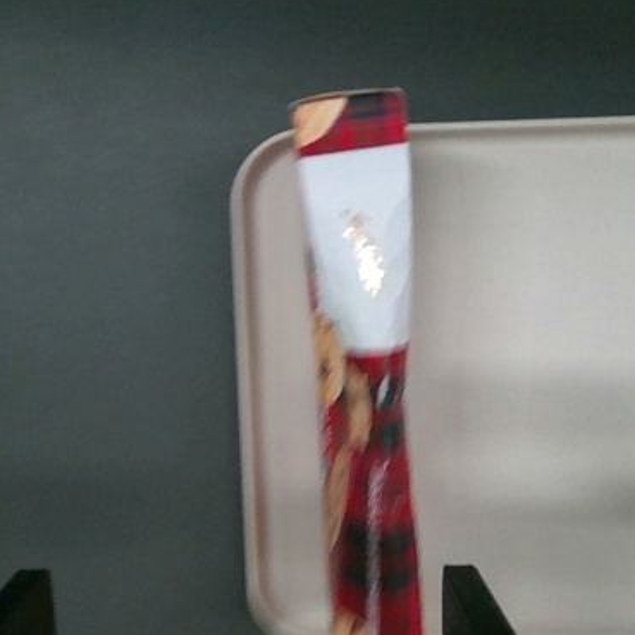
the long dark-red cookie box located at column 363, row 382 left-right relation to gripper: Right
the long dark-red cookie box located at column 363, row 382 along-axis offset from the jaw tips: 9.4 cm
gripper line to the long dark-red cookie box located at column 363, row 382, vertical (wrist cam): 2.7 cm up
